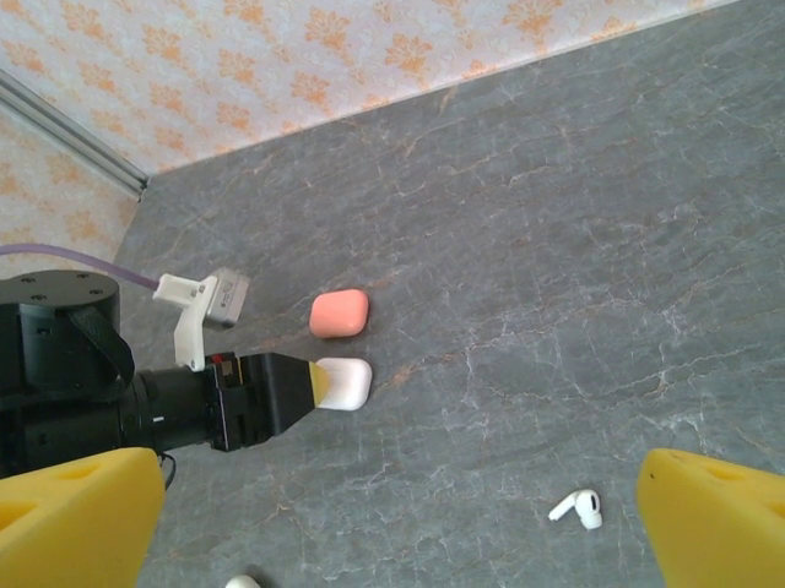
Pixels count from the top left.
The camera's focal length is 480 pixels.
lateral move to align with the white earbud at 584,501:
right: 11.5 centimeters
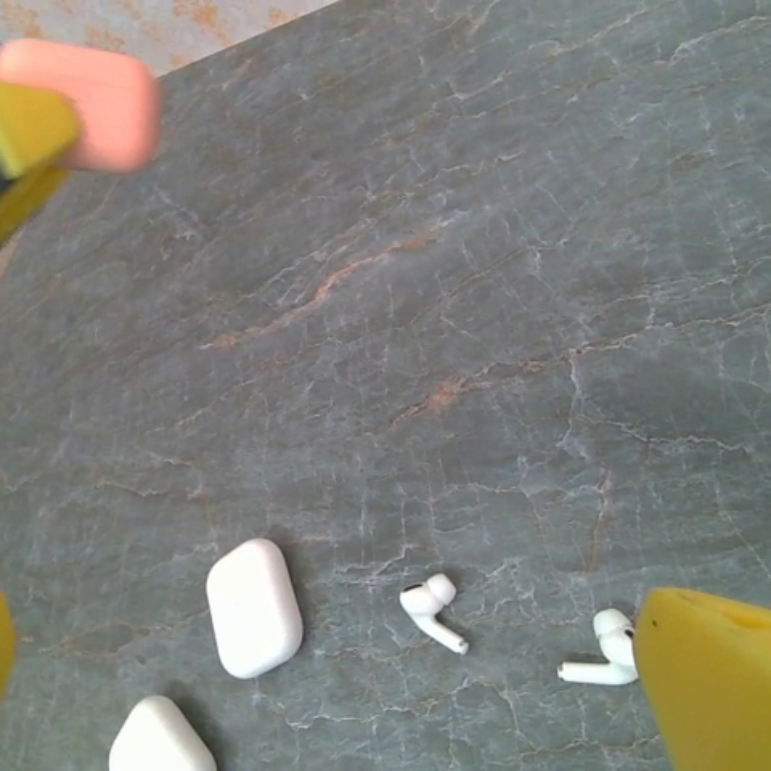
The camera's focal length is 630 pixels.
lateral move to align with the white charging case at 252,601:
left: 3.2 centimeters
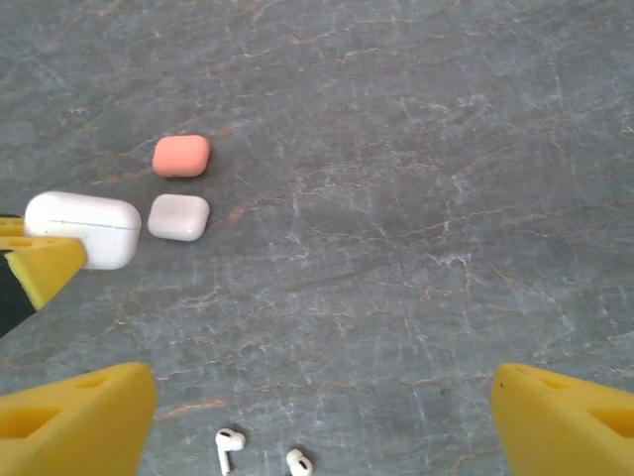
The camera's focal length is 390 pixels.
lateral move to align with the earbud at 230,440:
left: 7.1 centimeters
